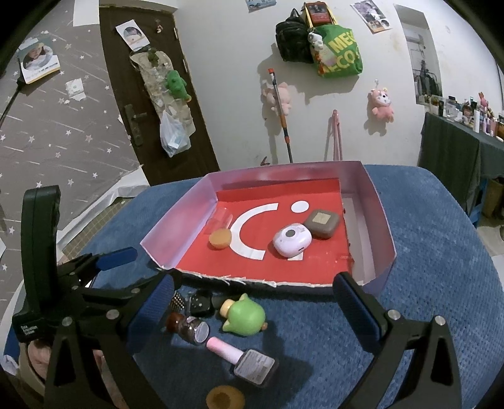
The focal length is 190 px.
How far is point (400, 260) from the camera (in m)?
0.193
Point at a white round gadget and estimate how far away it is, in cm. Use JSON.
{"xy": [292, 241], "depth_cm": 24.7}
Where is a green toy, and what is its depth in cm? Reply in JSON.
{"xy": [244, 317], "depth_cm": 16.9}
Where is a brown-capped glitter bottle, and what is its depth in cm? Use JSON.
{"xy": [189, 327], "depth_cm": 17.7}
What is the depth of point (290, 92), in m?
1.152
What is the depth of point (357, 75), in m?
0.905
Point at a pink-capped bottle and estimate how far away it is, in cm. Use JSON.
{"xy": [242, 358], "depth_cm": 14.5}
